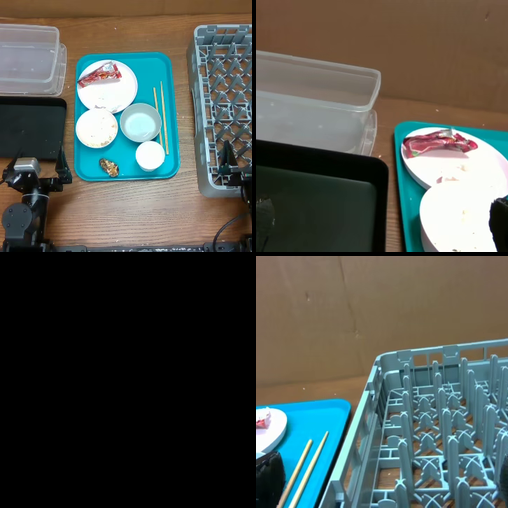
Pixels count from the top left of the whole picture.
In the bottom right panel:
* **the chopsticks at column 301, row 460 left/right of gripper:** left
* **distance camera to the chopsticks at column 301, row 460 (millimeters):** 361
